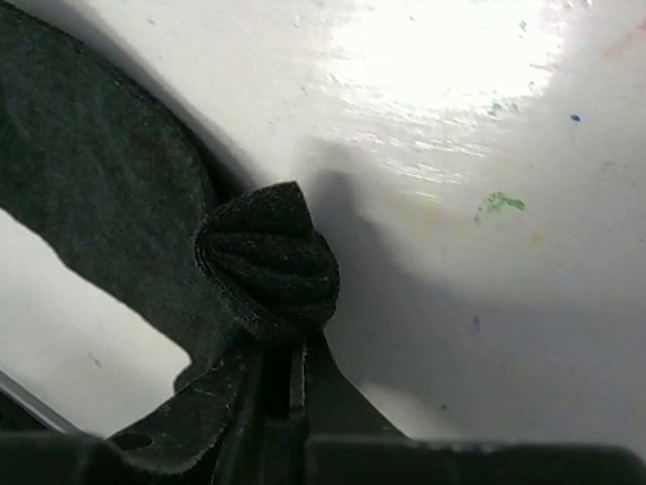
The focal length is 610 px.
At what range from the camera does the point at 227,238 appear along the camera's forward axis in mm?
128

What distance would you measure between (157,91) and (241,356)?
3.13 inches

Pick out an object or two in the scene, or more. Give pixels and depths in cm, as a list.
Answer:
- table (539, 244): 11.0 cm

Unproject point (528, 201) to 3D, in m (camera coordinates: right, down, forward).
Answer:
(0.036, -0.007, 0.108)

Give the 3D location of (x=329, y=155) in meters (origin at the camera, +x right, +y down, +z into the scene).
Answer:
(0.001, -0.019, 0.130)

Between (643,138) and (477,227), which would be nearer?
(643,138)

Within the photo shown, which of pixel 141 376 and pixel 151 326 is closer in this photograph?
pixel 151 326

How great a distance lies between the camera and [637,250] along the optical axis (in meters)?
0.100

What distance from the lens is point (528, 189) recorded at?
0.350 feet

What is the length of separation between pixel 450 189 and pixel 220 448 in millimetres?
68

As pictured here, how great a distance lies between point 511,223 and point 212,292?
95 millimetres

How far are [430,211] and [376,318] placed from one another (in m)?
0.036

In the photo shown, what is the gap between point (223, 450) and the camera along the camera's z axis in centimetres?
7.0

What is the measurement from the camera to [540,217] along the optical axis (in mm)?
108

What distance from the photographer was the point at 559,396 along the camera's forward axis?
0.124m

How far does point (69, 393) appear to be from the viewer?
33.3 cm

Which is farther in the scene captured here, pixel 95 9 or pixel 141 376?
pixel 141 376

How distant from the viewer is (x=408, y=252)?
0.130 m
